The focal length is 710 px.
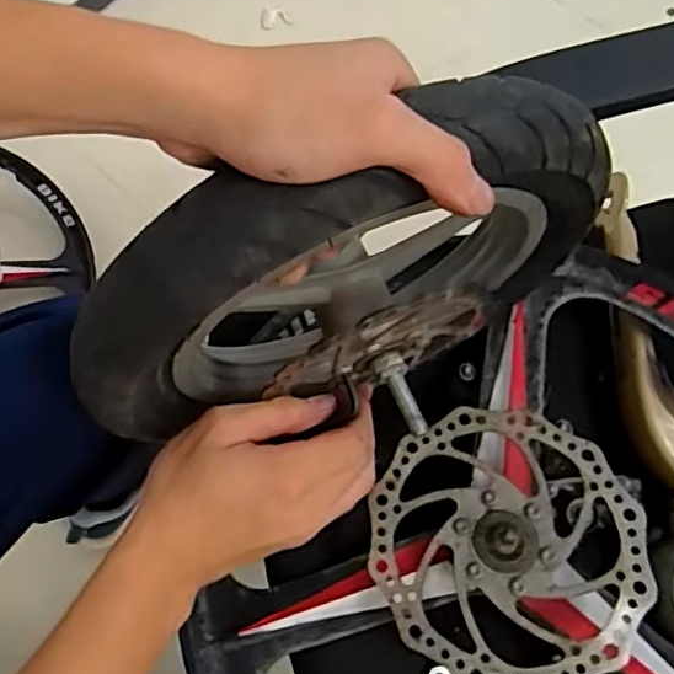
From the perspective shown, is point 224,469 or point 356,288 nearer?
point 224,469

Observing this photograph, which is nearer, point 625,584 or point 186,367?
point 186,367

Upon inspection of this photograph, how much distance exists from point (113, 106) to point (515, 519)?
1.095 feet

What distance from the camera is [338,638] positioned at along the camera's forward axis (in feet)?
1.537

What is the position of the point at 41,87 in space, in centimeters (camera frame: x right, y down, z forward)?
(-9.9, -8.3, 21.8)

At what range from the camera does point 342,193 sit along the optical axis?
0.258 metres

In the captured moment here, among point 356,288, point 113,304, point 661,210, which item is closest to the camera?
point 113,304

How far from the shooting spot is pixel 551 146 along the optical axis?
0.297 m

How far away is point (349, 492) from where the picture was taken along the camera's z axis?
0.383m

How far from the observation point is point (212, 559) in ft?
1.177

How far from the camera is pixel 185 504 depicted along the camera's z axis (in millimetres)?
351

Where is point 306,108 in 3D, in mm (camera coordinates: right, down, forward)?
(-10, -78, 233)

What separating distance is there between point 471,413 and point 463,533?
71mm

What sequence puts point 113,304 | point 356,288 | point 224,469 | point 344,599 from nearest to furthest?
1. point 113,304
2. point 224,469
3. point 356,288
4. point 344,599

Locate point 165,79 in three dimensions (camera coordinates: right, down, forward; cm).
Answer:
(-5.9, -8.8, 22.7)

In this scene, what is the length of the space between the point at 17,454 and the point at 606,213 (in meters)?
0.468

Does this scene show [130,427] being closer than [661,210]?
Yes

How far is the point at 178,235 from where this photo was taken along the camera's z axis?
27.2 cm

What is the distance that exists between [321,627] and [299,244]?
0.985 ft

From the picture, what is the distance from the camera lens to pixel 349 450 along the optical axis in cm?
36.1

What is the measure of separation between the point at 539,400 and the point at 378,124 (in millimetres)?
314

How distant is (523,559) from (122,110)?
0.339 metres

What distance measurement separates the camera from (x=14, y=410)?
1.387 feet
